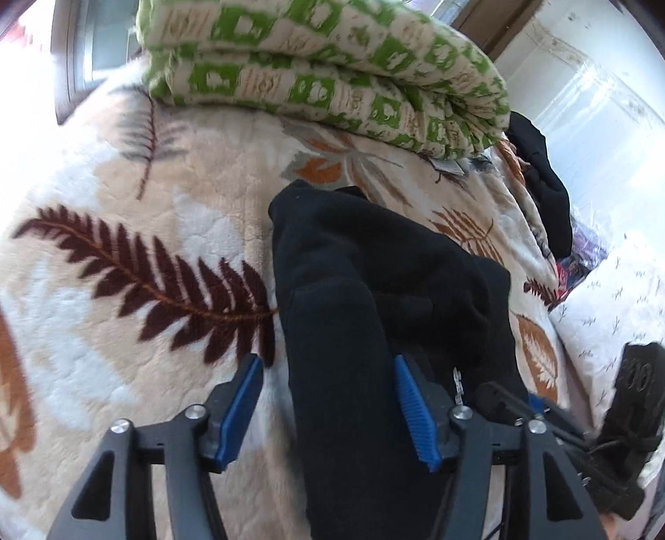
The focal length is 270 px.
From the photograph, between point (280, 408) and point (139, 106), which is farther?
point (139, 106)

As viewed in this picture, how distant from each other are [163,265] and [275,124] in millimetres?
177

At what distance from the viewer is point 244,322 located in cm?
14.4

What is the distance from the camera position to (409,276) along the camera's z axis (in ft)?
0.471

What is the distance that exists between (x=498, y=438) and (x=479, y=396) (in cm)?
10.3

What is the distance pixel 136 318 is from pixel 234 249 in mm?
73

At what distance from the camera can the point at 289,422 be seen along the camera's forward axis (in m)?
0.128

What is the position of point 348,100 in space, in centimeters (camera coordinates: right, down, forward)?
(1.7, -17.8, 24.6)

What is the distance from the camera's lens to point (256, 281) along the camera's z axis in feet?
0.518

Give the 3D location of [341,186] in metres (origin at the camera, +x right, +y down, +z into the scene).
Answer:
(0.008, -0.073, 0.231)

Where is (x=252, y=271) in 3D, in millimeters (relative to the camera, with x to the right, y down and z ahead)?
(-48, 1, 159)

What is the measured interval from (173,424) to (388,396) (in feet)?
0.266

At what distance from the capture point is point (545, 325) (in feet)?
1.027

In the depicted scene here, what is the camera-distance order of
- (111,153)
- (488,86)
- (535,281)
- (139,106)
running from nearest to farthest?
1. (111,153)
2. (139,106)
3. (488,86)
4. (535,281)

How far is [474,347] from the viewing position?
0.510 ft

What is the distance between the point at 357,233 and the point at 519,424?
0.149 m

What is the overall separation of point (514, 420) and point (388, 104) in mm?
320

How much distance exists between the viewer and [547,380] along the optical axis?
0.852ft

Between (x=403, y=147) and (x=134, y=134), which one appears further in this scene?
(x=403, y=147)

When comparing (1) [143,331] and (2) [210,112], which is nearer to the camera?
(1) [143,331]

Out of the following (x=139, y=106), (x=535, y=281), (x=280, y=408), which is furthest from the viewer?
(x=535, y=281)

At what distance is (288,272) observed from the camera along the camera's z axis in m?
0.123

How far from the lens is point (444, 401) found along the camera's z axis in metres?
0.079
